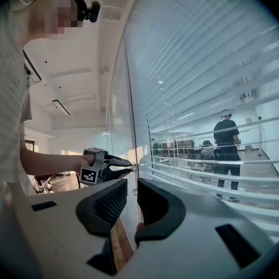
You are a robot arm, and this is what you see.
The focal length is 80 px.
The distance between the camera and pixel column 113, row 90 comes out to 113.3 cm.
The estimated depth of the knob at column 134, row 168 from the camera is 34.1 cm.
From the look of it, pixel column 73, row 114 is 361.5 cm from the camera.
A string stretched from the knob at column 134, row 168 to pixel column 81, row 141 would measure 455.6 cm.
